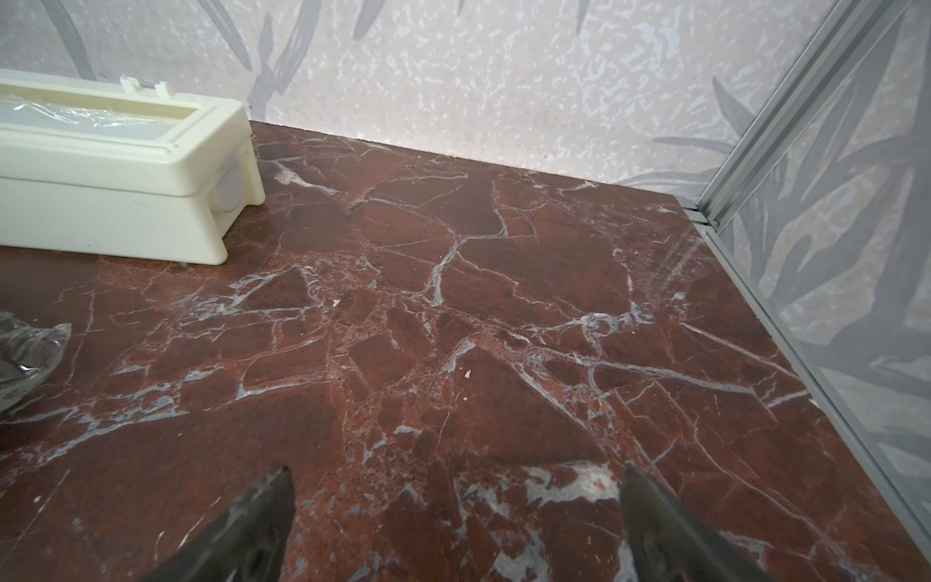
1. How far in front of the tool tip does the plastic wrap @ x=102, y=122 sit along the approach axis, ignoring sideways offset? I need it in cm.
approximately 16.0 cm
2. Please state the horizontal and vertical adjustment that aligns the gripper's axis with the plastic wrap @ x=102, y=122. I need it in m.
left 0.220 m, then up 0.086 m
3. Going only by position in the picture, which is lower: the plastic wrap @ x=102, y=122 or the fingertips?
the fingertips
